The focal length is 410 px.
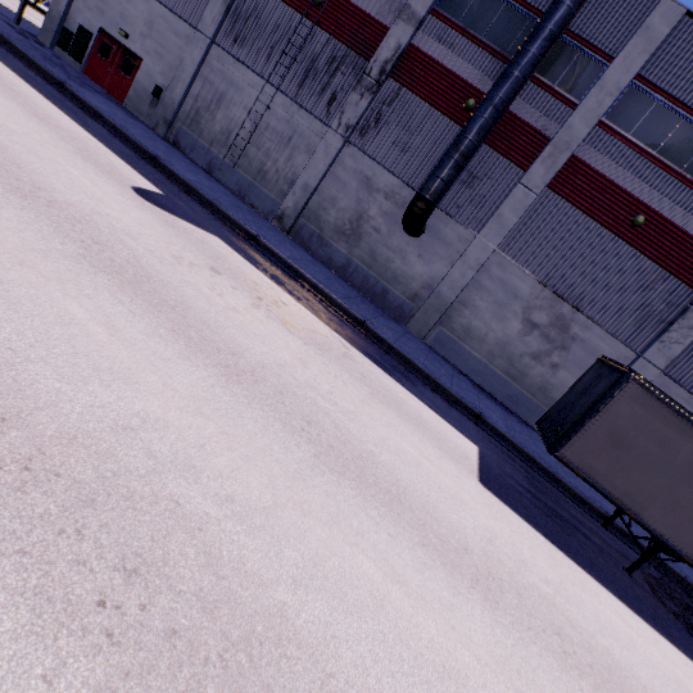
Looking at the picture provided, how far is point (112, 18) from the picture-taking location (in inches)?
807

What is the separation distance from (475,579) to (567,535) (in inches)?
213

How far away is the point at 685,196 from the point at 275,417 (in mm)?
17466

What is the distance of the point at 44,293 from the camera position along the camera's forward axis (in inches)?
215

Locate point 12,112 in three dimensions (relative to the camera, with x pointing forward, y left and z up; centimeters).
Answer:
(1058, 837, 587)

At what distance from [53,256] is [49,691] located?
5.77 m

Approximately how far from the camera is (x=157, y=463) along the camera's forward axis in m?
4.27

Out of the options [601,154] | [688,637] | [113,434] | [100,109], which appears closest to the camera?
[113,434]

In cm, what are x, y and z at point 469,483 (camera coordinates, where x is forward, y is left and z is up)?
(885, -268, -298)

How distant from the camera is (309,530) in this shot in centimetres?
479

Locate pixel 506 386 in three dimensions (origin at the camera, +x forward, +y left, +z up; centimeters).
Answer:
(1761, -696, -176)

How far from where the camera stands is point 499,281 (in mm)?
17104

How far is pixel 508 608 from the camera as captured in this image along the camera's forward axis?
19.4 ft

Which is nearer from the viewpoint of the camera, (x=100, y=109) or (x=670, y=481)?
(x=670, y=481)

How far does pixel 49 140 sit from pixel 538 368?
18.0 m

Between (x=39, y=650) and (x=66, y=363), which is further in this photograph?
(x=66, y=363)

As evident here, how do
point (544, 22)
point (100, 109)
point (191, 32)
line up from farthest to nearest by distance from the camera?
point (191, 32) > point (100, 109) > point (544, 22)

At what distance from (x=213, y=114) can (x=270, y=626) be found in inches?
855

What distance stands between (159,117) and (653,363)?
80.6 ft

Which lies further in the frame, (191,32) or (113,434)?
(191,32)

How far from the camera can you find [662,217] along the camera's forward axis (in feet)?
49.8

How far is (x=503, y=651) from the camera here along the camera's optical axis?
5.09 m

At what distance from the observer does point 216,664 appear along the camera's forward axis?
3.08m
